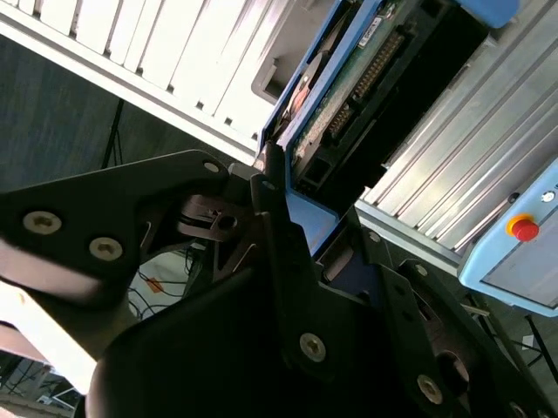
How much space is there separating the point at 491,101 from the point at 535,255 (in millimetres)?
247

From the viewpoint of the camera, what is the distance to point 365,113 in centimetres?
12.4

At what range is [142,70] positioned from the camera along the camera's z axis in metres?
0.414

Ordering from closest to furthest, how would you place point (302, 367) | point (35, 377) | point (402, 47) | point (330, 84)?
point (302, 367) → point (402, 47) → point (330, 84) → point (35, 377)

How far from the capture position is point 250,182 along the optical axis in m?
0.116

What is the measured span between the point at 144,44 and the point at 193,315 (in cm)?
41.3

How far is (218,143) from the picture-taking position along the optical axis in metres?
0.455

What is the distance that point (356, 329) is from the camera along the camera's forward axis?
0.082m

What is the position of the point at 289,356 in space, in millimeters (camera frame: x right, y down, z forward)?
(2, 27, 63)

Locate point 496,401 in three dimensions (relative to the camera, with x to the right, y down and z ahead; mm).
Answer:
(52, 46, 81)

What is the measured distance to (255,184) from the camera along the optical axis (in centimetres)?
11.3

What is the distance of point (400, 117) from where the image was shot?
0.399 feet

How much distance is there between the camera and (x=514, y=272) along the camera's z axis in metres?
0.518

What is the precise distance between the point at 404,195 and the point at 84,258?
479 mm

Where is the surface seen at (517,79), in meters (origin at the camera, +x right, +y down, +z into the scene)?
(0.285, -0.152, 0.407)

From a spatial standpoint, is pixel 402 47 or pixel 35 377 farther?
pixel 35 377

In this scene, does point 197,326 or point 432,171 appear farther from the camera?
point 432,171

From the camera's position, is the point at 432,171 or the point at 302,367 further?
the point at 432,171

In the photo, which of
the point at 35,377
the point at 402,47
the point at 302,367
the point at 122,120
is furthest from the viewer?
the point at 35,377

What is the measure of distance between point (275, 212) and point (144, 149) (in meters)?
1.354

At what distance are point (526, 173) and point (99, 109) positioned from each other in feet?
4.338

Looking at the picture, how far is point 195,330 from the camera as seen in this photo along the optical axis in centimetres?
6.5

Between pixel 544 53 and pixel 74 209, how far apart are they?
0.504 meters
